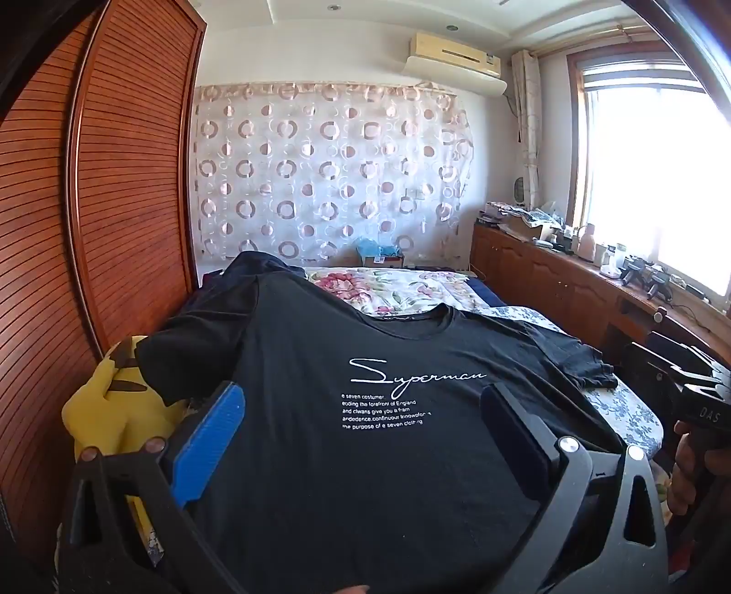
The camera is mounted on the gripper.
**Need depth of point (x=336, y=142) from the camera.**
Maybe 1.84 m.

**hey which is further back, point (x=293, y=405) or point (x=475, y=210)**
That's point (x=475, y=210).

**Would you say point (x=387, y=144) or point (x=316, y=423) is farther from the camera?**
Point (x=387, y=144), by depth.

